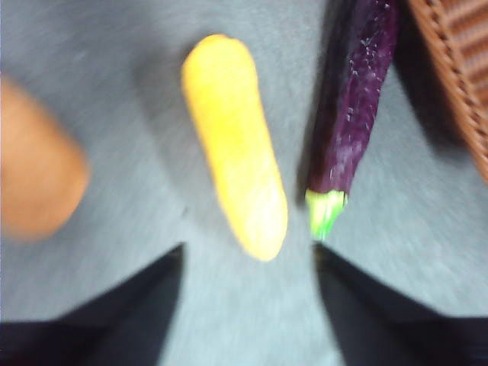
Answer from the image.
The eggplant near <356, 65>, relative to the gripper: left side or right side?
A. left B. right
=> B.
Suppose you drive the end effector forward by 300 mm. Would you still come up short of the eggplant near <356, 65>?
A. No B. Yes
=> A.
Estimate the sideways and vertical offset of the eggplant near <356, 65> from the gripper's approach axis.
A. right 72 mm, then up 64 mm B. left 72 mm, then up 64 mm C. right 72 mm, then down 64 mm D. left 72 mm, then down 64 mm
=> A.
